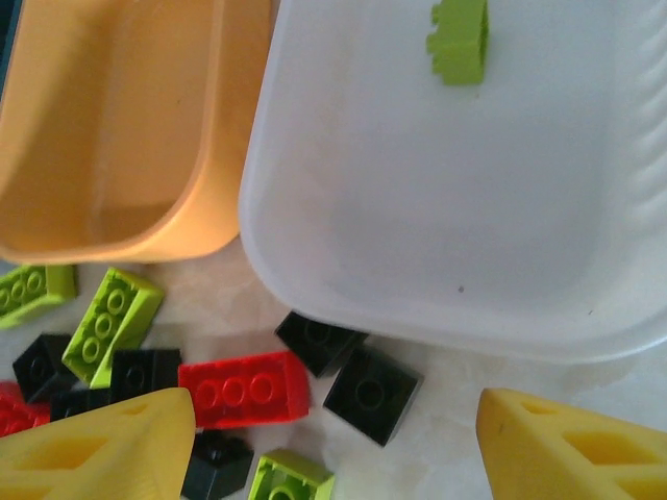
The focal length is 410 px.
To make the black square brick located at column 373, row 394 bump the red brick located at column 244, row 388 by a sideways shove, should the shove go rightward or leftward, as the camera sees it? Leftward
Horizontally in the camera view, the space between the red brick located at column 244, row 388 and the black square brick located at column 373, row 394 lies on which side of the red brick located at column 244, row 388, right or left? Right
